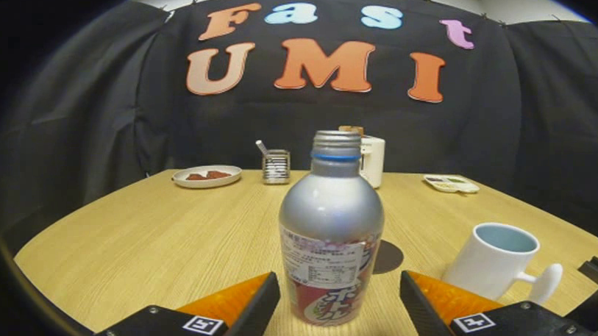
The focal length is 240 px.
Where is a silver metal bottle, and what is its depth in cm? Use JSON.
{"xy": [331, 231], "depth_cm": 12.9}
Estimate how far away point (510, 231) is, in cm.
19.2
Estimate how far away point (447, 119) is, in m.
0.74
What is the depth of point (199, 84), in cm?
66.7
